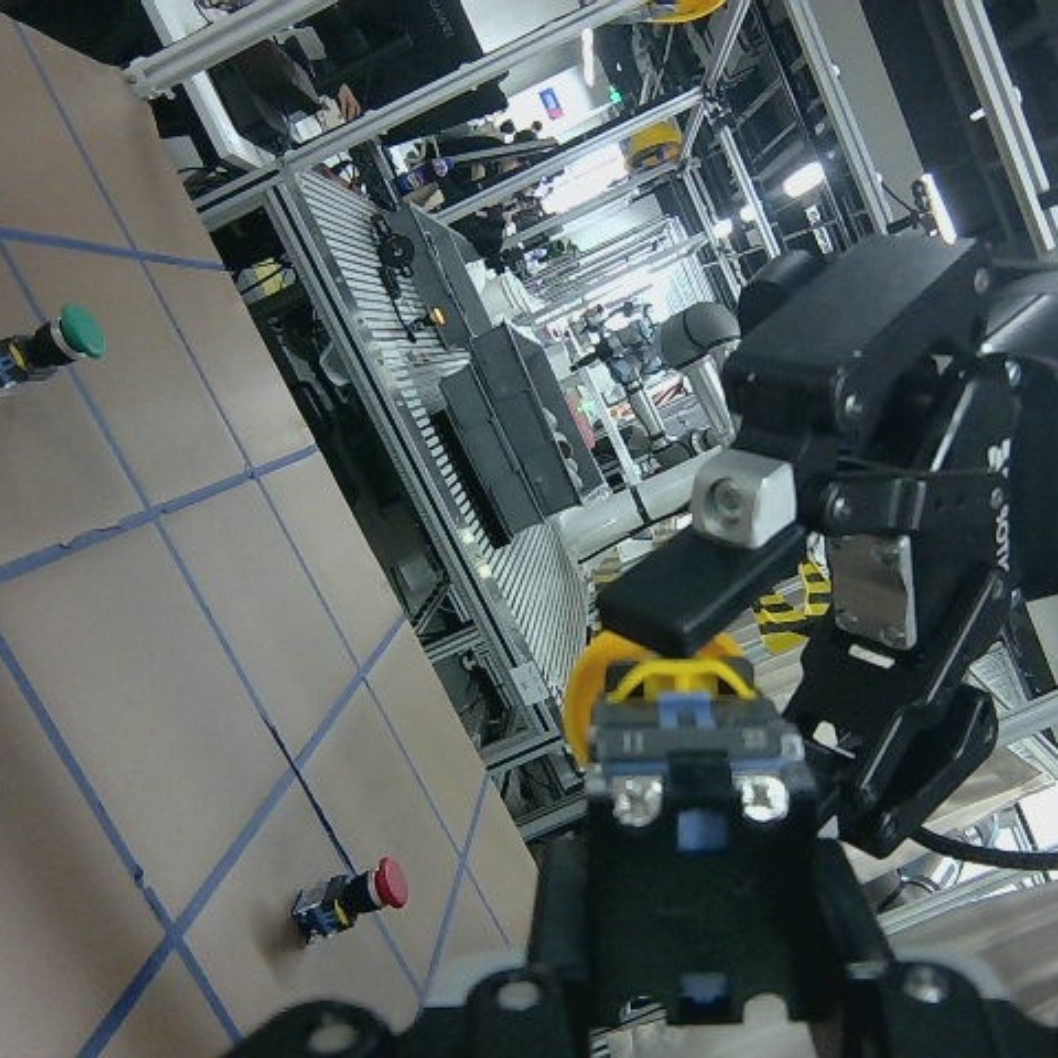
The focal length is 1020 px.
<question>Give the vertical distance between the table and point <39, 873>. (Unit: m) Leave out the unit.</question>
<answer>0.000</answer>
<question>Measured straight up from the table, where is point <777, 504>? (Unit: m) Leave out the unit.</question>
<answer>0.405</answer>
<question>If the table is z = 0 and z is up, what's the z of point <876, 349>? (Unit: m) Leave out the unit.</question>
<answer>0.435</answer>
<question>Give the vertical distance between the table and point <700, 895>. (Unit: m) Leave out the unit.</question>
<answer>0.370</answer>
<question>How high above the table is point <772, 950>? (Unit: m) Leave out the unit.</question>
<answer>0.376</answer>
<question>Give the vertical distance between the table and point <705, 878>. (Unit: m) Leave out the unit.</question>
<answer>0.372</answer>
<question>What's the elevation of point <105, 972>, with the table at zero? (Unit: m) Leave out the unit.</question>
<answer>0.000</answer>
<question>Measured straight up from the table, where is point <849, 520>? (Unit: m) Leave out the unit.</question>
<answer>0.418</answer>
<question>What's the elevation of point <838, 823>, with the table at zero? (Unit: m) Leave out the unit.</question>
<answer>0.391</answer>
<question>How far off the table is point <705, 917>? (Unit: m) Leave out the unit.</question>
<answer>0.370</answer>
